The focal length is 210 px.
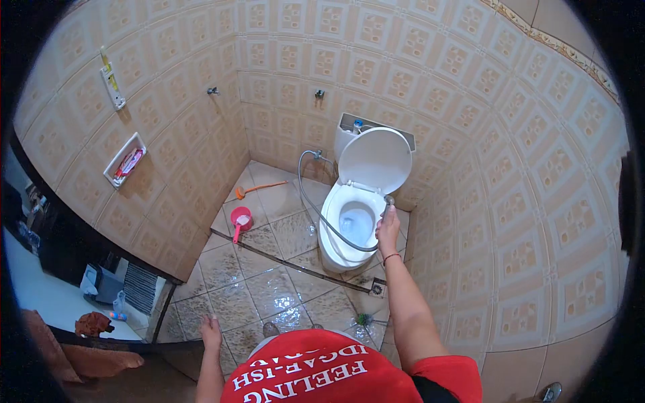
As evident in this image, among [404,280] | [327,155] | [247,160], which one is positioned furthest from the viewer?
[247,160]

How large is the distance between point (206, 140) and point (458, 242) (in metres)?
1.449

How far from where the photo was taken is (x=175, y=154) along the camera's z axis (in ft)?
2.630

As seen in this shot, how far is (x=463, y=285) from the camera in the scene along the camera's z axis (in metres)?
0.659

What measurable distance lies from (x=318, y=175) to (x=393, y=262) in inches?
47.53

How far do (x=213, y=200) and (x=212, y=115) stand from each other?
601 millimetres

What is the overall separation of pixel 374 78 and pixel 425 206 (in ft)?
3.075

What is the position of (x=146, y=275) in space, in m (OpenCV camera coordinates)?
(-1.311, 0.550, 1.093)

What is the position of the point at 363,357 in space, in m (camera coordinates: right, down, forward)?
(0.068, 0.235, 0.244)

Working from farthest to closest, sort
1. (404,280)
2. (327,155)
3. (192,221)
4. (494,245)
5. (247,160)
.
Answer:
(247,160) → (327,155) → (192,221) → (494,245) → (404,280)

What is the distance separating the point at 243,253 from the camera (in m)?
1.374

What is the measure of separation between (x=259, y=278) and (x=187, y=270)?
1.758 ft

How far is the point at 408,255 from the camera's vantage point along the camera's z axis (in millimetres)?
1398

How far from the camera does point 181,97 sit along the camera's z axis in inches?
27.97

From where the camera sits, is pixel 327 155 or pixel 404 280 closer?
pixel 404 280

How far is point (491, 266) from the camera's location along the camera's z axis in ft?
1.756

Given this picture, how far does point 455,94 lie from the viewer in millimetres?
767

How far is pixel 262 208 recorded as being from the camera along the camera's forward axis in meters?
1.517

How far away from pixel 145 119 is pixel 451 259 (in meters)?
1.526

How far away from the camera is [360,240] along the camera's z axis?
3.803ft

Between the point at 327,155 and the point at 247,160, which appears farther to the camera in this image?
the point at 247,160

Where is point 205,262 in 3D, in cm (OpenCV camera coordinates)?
(-82.1, 43.2, 128.6)
